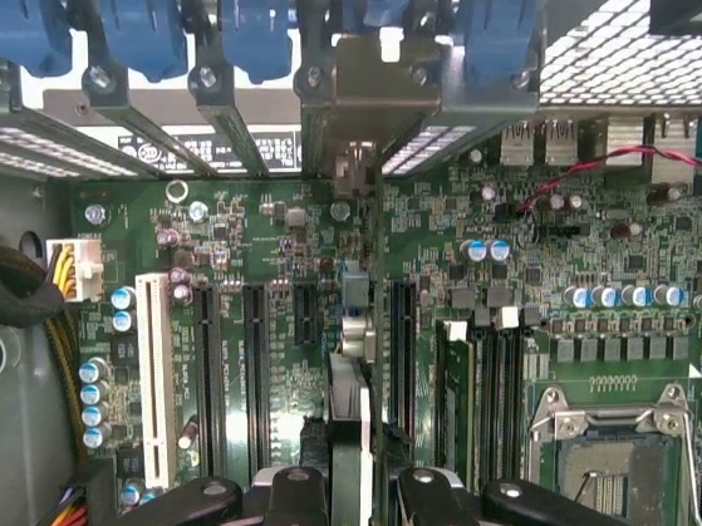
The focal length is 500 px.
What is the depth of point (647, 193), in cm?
21.2
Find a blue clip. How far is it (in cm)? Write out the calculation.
Position in the image: (136, 28)
Edges: (106, 33), (179, 17)
Size in the image = √((179 - 106)² + (33 - 17)²) = 75 px
True size ≈ 1.2 cm
Distance from the camera = focal length × true size / size in the image = 500 × 1.2 / 75 = 8.0 cm
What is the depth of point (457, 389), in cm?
19.7
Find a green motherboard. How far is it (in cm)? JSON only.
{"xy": [266, 291], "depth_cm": 20.7}
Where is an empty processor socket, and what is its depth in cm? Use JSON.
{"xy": [612, 447], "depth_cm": 21.9}
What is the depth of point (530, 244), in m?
0.211
